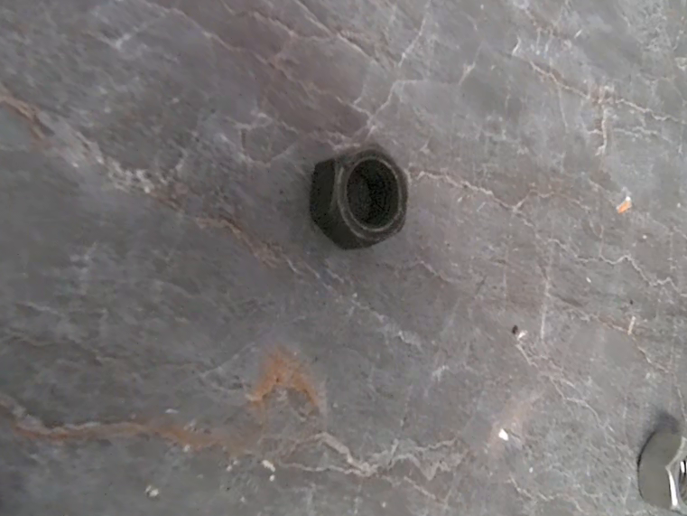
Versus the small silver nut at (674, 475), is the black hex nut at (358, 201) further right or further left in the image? left
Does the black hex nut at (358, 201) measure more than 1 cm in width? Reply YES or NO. YES
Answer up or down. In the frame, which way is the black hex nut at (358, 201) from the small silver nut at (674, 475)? up
